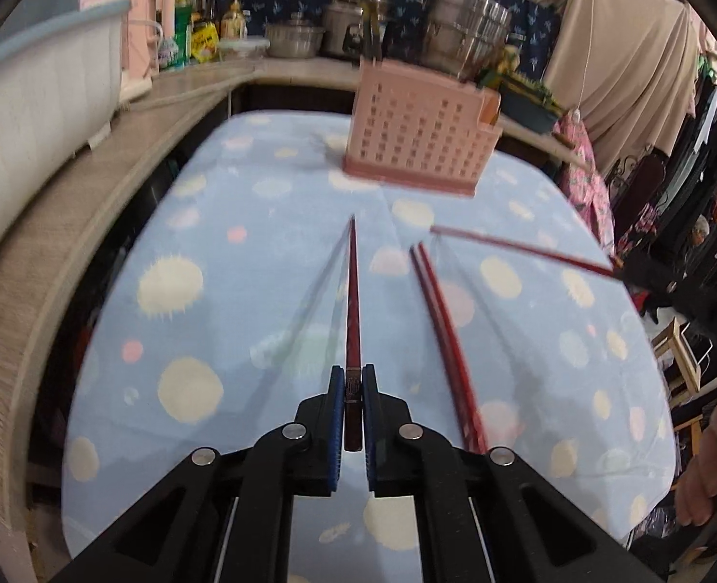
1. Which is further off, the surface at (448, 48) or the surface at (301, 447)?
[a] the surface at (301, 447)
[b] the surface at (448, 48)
b
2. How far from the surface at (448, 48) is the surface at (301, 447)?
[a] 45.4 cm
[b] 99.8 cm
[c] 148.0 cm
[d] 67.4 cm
b
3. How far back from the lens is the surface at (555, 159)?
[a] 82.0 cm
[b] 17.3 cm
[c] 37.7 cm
a
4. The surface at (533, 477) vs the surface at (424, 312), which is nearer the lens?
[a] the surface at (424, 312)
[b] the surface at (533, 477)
b
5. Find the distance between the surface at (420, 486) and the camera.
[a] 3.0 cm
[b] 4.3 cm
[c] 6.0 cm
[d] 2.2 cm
c
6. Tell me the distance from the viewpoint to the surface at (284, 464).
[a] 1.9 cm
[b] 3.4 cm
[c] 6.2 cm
c
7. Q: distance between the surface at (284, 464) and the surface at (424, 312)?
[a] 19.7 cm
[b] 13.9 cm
a
